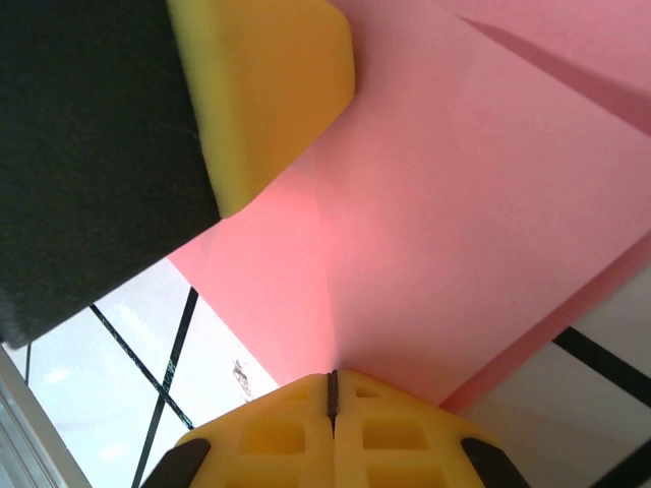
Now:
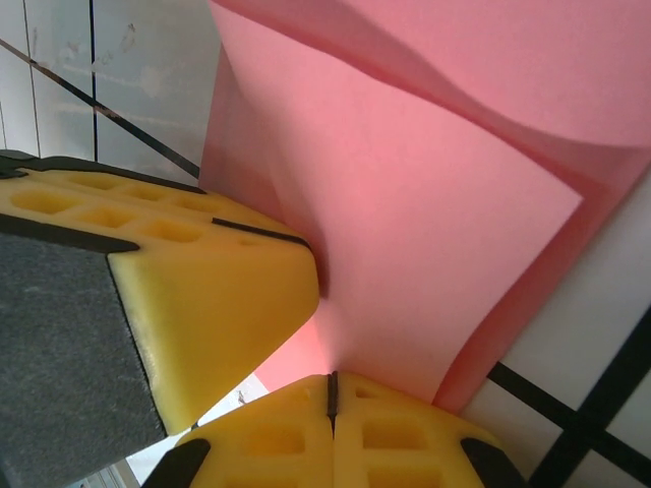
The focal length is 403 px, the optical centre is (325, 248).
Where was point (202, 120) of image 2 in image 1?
hidden
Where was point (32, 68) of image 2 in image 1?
out of view
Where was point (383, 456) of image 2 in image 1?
on the gripper
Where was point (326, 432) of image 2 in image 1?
on the gripper
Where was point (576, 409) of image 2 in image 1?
out of view
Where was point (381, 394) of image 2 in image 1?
on the gripper
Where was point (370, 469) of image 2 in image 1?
on the gripper
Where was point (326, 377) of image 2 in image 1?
on the gripper
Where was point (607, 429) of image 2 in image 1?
out of view
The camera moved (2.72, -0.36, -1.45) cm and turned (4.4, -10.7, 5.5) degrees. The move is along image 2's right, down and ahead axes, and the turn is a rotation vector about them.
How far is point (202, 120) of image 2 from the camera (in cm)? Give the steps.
In image 1: hidden, so can't triangulate
Depth ≈ 11.6 cm
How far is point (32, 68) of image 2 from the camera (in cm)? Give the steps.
In image 1: out of view, so can't triangulate
Depth ≈ 22.8 cm
